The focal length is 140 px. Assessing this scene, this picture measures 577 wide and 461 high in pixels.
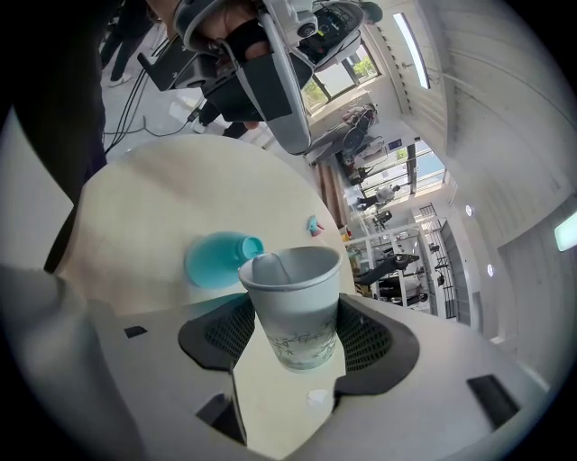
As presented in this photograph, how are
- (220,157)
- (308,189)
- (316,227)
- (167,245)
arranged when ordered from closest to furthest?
(167,245) → (220,157) → (316,227) → (308,189)

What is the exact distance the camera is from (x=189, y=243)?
18.2 centimetres

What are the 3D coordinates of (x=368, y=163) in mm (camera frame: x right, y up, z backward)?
(2606, 2335, -4158)

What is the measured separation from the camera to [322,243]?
0.52 meters

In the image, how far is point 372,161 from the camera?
4050mm

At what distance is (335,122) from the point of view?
8.824 feet

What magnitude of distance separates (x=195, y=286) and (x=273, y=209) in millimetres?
253

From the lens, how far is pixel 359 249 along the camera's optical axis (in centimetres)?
216.7

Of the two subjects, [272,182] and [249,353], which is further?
[272,182]

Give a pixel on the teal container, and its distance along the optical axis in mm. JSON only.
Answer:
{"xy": [215, 259], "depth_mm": 127}

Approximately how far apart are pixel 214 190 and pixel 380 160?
5.49 m

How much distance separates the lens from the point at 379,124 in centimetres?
293.7

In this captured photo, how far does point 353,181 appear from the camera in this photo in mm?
4623

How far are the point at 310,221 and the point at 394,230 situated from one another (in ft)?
5.88

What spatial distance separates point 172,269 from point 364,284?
1742mm

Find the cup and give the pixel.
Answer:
[297,305]

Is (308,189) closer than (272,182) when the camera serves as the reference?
No

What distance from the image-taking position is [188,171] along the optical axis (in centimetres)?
20.2

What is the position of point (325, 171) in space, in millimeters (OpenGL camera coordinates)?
(743, 1397, -3068)
